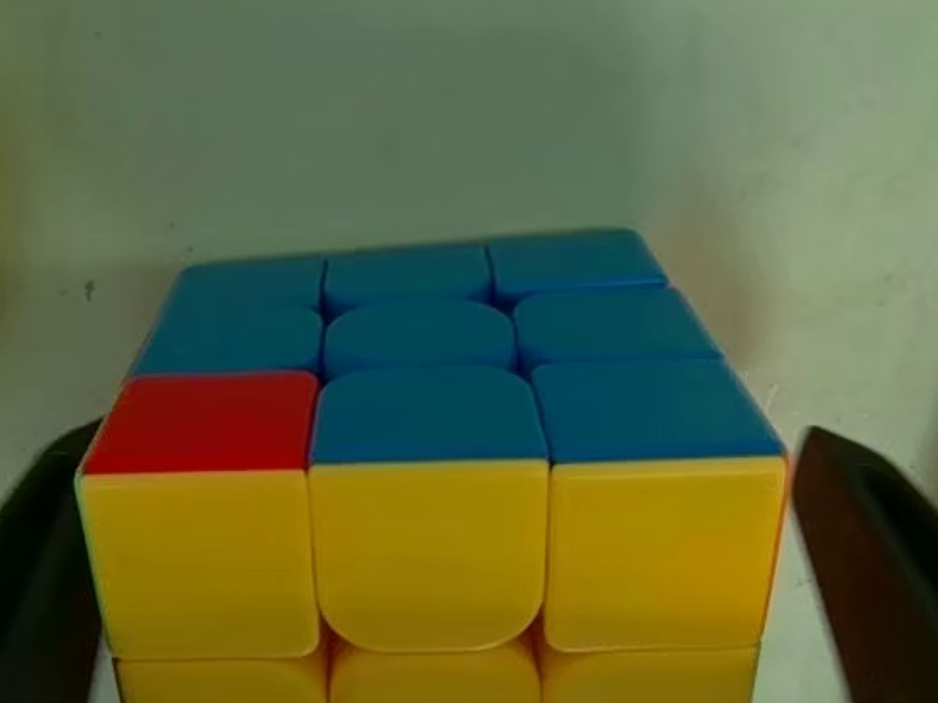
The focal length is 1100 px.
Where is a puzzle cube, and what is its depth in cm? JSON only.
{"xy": [434, 470], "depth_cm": 7.8}
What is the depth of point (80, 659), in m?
0.096
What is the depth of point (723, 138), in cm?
12.4
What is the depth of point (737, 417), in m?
0.082
